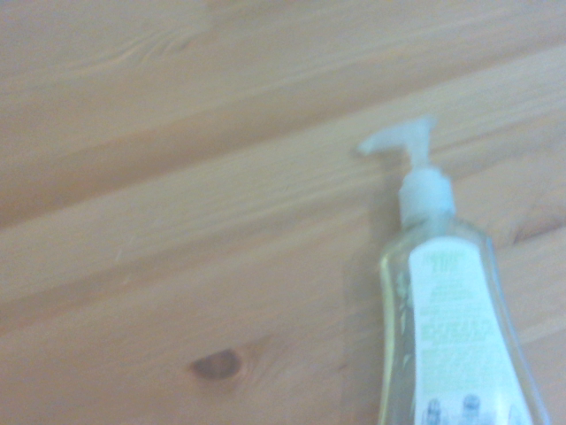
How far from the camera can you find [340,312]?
0.28 metres

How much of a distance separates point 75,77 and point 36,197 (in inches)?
3.39

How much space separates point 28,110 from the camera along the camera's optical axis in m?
0.34

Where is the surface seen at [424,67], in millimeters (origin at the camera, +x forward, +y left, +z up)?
(338, -90, 95)

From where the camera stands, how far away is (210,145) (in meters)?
0.32

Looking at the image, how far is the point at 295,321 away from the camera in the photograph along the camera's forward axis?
0.913ft

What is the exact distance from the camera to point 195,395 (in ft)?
0.87

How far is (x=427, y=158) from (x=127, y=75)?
0.640ft

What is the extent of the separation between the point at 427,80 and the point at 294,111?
8.5 centimetres

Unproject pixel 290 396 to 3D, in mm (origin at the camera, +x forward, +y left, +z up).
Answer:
(264, -5, -87)

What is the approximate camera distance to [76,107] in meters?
0.34

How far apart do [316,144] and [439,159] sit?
0.07 m

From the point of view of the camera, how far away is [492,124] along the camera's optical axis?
320 millimetres

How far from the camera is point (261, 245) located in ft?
0.97

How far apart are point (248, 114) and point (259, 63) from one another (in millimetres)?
39

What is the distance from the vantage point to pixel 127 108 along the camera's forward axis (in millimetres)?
336

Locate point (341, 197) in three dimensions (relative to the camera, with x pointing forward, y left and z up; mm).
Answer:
(306, -35, 13)

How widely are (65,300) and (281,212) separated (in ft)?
0.41
